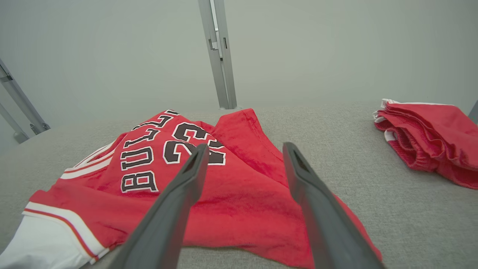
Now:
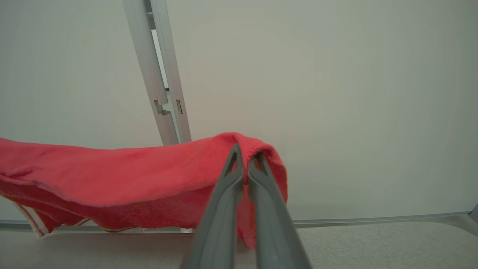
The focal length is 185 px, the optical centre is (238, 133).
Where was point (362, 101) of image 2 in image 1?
[359, 31]
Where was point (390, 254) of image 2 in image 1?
[359, 102]
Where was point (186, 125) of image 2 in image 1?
[231, 58]
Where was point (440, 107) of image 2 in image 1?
[423, 33]
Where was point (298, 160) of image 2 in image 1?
[311, 83]
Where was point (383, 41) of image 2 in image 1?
out of view
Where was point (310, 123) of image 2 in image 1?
[319, 51]
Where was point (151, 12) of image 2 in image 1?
out of view
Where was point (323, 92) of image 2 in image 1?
[329, 25]
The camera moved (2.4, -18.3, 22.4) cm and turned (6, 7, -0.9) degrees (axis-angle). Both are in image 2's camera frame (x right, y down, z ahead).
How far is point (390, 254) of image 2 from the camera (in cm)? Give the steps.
In image 1: (359, 102)
Lens distortion: too large to triangulate
Depth ≈ 23.6 cm
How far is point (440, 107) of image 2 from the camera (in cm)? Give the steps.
In image 1: (423, 33)
Lens distortion: too large to triangulate
Depth ≈ 43.0 cm
